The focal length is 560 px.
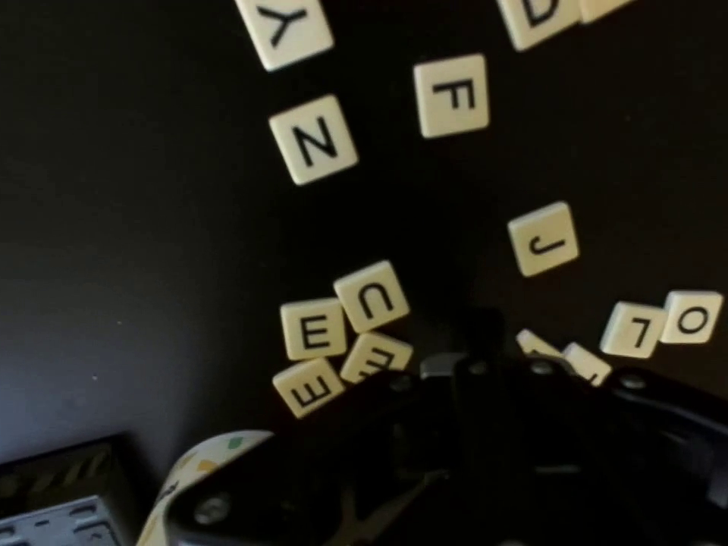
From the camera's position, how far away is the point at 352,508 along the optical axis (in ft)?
0.354

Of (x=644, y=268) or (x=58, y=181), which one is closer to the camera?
(x=58, y=181)

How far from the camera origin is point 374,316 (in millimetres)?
177

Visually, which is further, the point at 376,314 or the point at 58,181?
the point at 376,314

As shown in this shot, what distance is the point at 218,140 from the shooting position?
151mm

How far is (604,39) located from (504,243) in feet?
0.208

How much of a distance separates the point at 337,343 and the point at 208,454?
0.055 meters

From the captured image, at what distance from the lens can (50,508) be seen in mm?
173

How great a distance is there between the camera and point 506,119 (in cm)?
15.9

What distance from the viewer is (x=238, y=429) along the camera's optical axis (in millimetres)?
190

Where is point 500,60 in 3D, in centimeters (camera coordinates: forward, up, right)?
(15.2, 5.8, 3.7)

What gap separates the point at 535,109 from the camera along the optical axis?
0.520ft

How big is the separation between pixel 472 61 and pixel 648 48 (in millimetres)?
52

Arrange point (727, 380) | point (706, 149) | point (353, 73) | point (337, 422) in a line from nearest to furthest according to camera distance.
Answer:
1. point (337, 422)
2. point (353, 73)
3. point (706, 149)
4. point (727, 380)

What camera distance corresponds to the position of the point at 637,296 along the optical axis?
189 mm

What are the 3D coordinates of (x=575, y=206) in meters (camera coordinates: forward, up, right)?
(0.172, 0.021, 0.066)

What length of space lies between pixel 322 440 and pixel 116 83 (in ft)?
0.342

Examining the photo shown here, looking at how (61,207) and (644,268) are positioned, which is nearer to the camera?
(61,207)

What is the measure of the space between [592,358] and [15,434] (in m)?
0.194

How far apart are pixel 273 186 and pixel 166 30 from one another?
4.6cm

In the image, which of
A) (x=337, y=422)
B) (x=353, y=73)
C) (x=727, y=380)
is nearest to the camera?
(x=337, y=422)

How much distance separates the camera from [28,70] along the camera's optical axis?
139 millimetres

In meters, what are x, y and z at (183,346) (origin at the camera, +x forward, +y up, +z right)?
(0.175, -0.023, -0.056)
